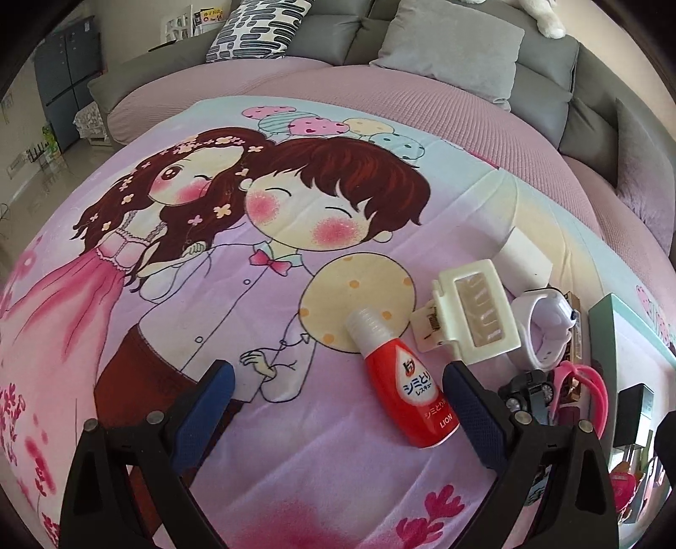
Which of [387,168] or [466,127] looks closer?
[387,168]

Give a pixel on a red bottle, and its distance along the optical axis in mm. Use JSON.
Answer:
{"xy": [405, 380], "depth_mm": 105}

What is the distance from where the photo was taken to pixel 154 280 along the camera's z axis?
0.14 meters

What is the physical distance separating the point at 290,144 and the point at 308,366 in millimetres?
194

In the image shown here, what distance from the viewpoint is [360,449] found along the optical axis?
10.1 cm

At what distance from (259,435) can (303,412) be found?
23mm

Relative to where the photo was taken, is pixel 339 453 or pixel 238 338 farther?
pixel 238 338

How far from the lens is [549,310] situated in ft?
0.38

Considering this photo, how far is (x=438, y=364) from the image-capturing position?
0.12 meters

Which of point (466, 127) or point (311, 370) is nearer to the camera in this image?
point (311, 370)

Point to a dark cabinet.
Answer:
[63,80]

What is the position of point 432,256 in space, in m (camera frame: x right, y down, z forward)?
(0.061, -0.022, 0.158)

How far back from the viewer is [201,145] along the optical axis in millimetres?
203

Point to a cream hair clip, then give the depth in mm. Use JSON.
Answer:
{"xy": [469, 312], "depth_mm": 118}

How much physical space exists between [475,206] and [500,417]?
0.18 metres

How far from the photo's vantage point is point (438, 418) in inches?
3.88

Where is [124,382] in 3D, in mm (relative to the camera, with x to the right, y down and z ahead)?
(-116, 50, 99)

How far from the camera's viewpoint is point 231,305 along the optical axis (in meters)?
0.13

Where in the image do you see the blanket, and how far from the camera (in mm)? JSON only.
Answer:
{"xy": [211, 295], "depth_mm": 135}

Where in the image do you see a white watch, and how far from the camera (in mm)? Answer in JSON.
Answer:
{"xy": [545, 325], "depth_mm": 129}

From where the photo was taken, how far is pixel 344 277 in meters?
0.15

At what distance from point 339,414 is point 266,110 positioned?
0.33m
